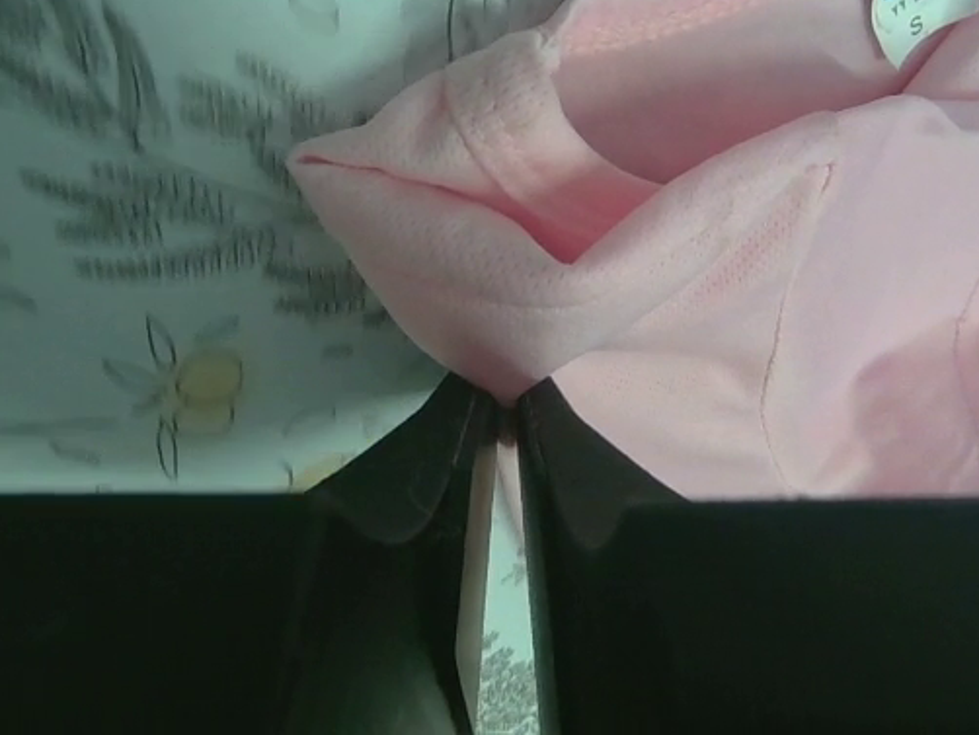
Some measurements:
Q1. how far the pink cloth at pixel (806, 268) from gripper fingers
I need it in millimetres. No need to be exact. Leave out the unit.
A1. 84

